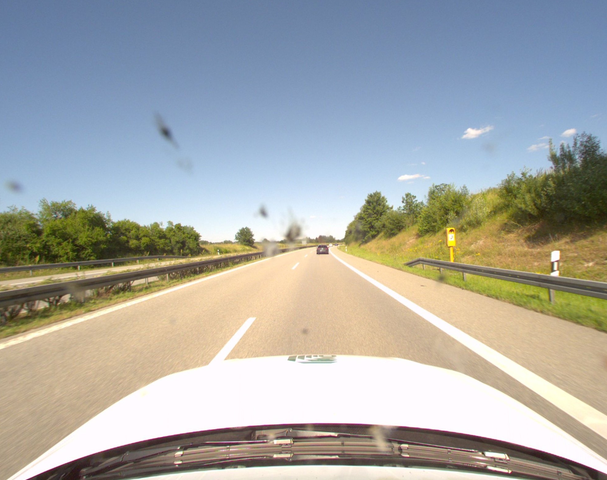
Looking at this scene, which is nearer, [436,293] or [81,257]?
[436,293]

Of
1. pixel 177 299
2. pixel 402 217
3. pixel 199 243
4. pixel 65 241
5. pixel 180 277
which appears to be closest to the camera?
pixel 177 299

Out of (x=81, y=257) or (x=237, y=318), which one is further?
(x=81, y=257)

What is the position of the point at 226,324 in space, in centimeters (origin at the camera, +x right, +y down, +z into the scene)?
(-149, 161, 577)

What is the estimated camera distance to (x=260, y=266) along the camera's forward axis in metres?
21.2

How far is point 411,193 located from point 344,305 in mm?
44295

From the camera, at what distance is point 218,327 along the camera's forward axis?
18.0 ft

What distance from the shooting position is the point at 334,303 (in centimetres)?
749

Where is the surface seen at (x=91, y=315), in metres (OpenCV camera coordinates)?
(-4.75, 1.68, 6.74)

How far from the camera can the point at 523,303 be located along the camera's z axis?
682 centimetres

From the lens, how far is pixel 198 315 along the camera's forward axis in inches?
259

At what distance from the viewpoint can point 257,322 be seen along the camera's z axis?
230 inches

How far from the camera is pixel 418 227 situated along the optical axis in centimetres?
3280

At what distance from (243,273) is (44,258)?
21.4 metres

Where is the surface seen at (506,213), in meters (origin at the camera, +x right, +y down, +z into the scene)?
(13.93, -1.79, 20.21)

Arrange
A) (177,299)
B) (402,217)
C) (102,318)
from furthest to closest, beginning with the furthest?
(402,217) > (177,299) > (102,318)

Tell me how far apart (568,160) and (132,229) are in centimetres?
4426

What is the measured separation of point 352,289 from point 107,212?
37.6 metres

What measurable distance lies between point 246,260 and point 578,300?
23685 millimetres

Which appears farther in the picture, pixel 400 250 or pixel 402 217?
pixel 402 217

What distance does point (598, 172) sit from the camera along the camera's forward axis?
40.5 ft

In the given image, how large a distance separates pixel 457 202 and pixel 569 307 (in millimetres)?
23802

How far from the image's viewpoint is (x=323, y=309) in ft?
22.9
